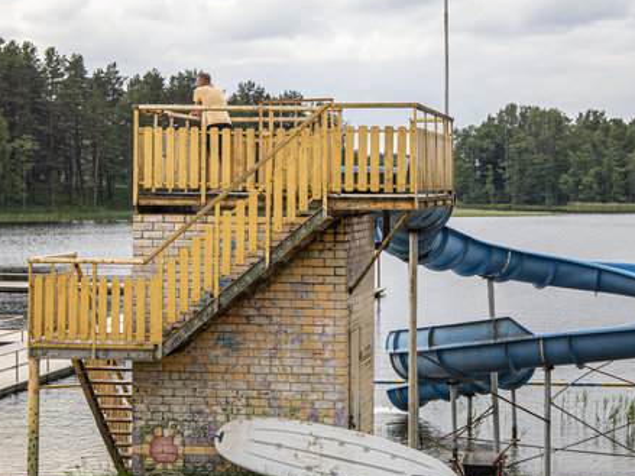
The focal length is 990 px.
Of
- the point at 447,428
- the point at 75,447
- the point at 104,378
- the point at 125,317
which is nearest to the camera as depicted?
the point at 125,317

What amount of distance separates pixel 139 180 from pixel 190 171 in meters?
0.79

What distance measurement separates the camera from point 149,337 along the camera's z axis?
561 inches

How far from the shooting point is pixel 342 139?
48.4 ft

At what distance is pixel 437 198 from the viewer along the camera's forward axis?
15.7 m

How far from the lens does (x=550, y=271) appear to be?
75.3 feet

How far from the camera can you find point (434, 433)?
1036 inches

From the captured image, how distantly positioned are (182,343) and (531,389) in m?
18.5

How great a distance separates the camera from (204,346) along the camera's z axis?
49.7ft

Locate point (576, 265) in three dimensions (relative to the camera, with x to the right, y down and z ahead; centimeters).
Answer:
(597, 63, 2277)

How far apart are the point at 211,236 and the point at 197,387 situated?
8.02ft

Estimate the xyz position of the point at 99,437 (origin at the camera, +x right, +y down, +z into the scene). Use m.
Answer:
(-5.07, 4.64, 23.11)

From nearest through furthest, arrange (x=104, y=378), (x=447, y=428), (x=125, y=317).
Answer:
1. (x=125, y=317)
2. (x=104, y=378)
3. (x=447, y=428)

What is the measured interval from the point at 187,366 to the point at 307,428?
2115 mm

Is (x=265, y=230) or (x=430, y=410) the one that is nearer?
(x=265, y=230)

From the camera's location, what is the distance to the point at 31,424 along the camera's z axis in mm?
14729

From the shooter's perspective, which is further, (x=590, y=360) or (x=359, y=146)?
(x=590, y=360)

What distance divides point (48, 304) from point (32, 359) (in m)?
0.95

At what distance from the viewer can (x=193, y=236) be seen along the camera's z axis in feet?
47.7

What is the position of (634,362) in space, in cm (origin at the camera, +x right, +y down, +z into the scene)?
(1196, 469, 3737)

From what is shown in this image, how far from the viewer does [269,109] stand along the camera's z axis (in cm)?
1578

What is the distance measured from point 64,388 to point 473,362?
1341cm

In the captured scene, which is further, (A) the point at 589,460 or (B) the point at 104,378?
(A) the point at 589,460
